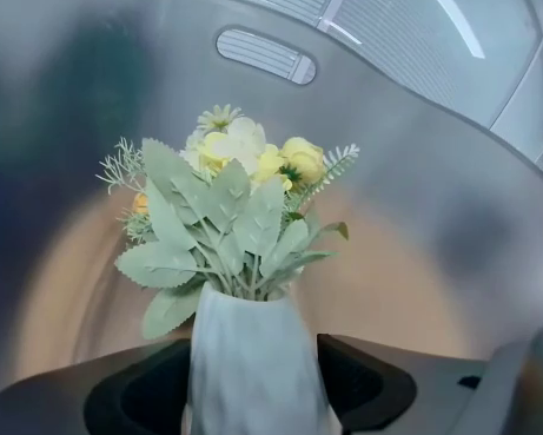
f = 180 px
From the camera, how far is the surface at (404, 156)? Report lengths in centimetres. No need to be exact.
73 cm
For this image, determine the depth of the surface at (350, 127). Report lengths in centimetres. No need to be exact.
68 cm
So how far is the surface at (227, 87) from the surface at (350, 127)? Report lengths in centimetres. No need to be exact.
48 cm
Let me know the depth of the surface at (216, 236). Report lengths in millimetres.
96 mm
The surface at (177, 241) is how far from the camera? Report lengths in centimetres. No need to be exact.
9 cm
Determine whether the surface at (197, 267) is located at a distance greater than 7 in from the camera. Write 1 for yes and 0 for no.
0
